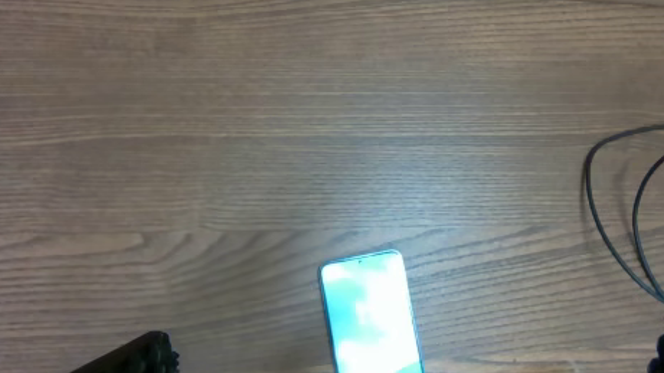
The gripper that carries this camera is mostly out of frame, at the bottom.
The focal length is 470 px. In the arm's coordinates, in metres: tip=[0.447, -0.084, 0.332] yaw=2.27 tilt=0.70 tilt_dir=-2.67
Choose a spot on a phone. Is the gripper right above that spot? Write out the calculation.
Phone: pixel (365, 282)
Where the gripper would land: (330, 311)
Error right in the picture ≈ 0.029 m
Error up in the picture ≈ 0.025 m
Picture right, in the arm's axes = (cos(yaw), sin(yaw)) = (cos(2.27), sin(2.27)) = (-0.644, 0.765)
Picture up, in the arm's axes = (-sin(yaw), cos(yaw)) = (-0.765, -0.644)
Move = error right × picture right + error up × picture up = 0.029 × (-0.644, 0.765) + 0.025 × (-0.765, -0.644) = (-0.038, 0.006) m
Target = tip + move = (0.447, -0.084) + (-0.038, 0.006) = (0.409, -0.078) m
Length of the move = √((-0.038)² + 0.006²) = 0.038 m
Lined up (within 0.02 m)? 0.038 ≥ 0.02, so no
